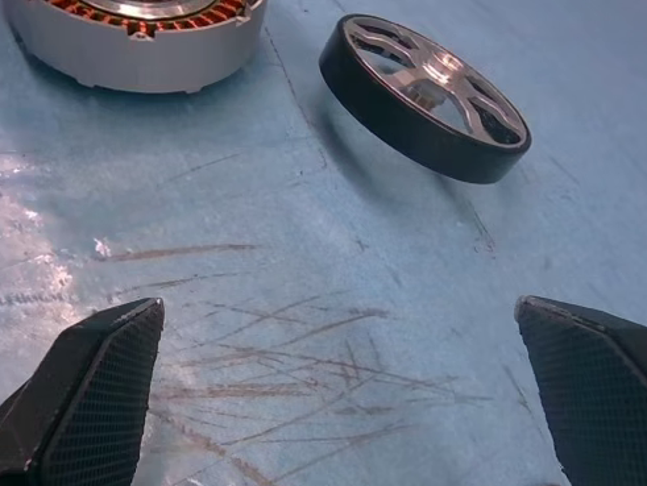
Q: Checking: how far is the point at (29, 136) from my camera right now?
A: 6.3 inches
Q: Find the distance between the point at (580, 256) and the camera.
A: 8.4 inches
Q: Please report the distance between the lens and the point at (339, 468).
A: 5.4 inches
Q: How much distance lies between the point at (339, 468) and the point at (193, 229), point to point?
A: 3.3 inches
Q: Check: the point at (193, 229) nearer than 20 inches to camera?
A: yes
